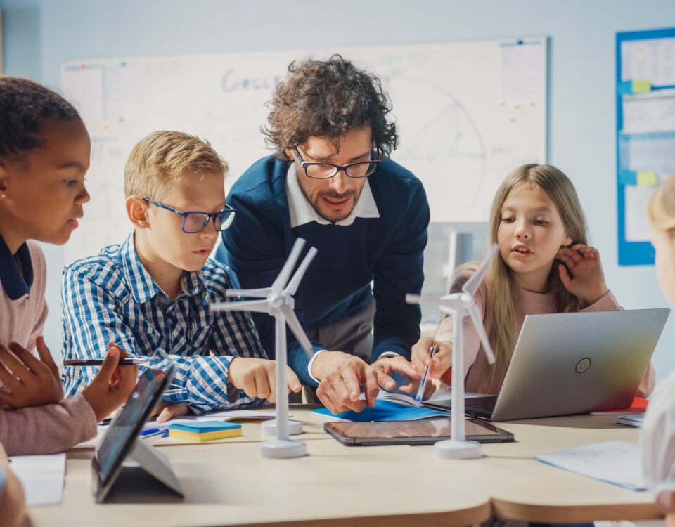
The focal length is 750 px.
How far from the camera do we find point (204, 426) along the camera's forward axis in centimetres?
137

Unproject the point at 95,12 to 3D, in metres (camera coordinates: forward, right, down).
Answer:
(4.01, -1.30, -1.35)

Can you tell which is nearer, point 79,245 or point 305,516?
point 305,516

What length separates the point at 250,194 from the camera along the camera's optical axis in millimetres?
1961

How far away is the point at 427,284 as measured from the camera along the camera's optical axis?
3764 mm

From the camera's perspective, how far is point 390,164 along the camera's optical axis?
2.14 m

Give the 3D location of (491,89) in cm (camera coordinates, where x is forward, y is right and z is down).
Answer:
(371, 77, -87)

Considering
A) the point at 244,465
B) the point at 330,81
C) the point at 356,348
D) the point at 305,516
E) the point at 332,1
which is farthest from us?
the point at 332,1

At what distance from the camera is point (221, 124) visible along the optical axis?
12.8 ft

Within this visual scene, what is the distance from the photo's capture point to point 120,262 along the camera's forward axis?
1.75 metres

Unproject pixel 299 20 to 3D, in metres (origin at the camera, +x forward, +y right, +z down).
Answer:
(3.90, -0.20, -1.27)

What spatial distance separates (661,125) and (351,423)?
2821mm

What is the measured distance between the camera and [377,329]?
7.09 ft

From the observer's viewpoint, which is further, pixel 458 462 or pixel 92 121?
pixel 92 121

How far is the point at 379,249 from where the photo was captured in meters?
2.10

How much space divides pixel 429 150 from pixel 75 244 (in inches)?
75.5

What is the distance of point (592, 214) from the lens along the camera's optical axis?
3654 mm

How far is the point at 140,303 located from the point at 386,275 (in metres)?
0.74

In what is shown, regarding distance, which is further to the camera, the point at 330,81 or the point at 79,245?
the point at 79,245

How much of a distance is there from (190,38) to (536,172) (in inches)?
97.5

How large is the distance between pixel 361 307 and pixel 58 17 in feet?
8.99

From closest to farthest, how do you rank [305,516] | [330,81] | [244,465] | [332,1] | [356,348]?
[305,516]
[244,465]
[330,81]
[356,348]
[332,1]

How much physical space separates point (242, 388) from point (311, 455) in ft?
1.23
